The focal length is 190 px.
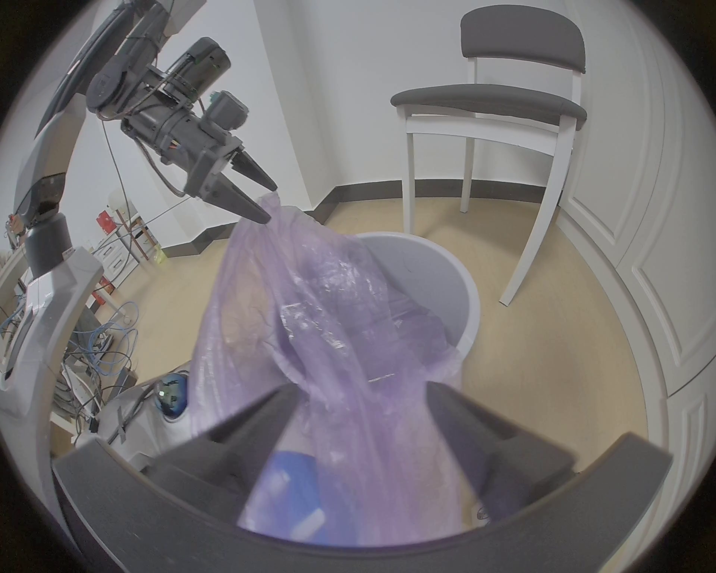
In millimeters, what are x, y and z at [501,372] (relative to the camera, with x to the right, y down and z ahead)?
(287, 170, 309)

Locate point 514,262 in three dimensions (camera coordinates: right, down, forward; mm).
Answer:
(492, -75, 497)

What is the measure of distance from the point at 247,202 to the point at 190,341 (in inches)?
25.62

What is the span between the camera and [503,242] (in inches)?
22.34

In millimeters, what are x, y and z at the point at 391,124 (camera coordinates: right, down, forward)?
(146, -699, 671)

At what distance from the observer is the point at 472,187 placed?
76.9 cm

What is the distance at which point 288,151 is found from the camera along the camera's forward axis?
1.970ft

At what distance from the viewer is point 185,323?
58.1cm

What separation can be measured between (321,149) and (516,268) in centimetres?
88.6

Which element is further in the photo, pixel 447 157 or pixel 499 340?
pixel 447 157

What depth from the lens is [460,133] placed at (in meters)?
0.276

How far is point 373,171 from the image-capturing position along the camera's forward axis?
84.8cm

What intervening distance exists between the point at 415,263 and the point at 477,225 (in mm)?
584

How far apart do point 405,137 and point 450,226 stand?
40.9 cm

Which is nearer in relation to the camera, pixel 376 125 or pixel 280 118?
pixel 280 118

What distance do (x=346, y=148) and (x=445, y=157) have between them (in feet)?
1.504

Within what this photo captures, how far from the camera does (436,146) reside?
0.698 meters

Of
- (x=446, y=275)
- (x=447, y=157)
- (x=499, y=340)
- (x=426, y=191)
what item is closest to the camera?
(x=446, y=275)

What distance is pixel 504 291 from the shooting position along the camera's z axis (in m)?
0.393

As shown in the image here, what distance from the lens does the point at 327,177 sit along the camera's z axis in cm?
84.5

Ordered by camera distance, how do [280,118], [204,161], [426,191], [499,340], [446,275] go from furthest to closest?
[426,191]
[280,118]
[499,340]
[446,275]
[204,161]

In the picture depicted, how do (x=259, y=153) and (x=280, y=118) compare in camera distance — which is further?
(x=259, y=153)

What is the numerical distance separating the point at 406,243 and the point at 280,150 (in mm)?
666
